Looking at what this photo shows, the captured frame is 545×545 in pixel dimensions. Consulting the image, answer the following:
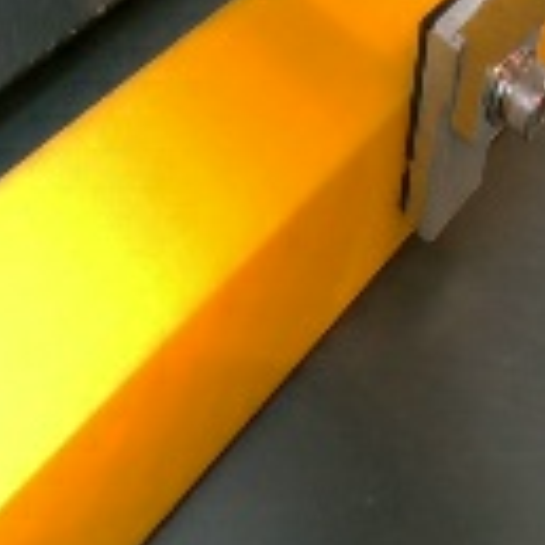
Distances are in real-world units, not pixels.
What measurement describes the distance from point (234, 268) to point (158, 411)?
20 millimetres

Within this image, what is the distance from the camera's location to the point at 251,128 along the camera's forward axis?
0.11 meters

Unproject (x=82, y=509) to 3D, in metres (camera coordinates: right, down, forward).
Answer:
(-0.028, 0.026, 0.100)

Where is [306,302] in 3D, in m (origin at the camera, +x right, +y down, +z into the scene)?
(0.006, 0.004, 0.122)

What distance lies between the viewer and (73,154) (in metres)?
0.11

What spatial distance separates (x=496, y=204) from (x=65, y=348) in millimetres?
102

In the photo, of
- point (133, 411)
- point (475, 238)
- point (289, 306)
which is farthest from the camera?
point (475, 238)

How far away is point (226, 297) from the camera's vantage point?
10.2cm

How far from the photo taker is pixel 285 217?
0.10 m

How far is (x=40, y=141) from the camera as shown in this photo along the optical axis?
175 millimetres

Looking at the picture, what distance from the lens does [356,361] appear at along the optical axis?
0.14m

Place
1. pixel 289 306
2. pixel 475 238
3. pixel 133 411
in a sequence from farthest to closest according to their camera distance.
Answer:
pixel 475 238 → pixel 289 306 → pixel 133 411

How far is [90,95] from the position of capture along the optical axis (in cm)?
18.2

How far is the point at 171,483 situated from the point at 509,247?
0.08 metres

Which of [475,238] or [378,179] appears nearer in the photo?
[378,179]

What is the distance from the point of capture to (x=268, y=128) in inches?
4.43

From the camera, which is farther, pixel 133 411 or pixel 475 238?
pixel 475 238

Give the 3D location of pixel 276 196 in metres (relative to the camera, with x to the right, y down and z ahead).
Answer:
(0.001, -0.009, 0.106)

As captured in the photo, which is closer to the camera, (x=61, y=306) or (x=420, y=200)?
(x=61, y=306)

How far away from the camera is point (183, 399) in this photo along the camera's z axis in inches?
4.19

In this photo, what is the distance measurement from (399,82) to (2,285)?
0.229 ft

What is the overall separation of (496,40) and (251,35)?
4.5 centimetres
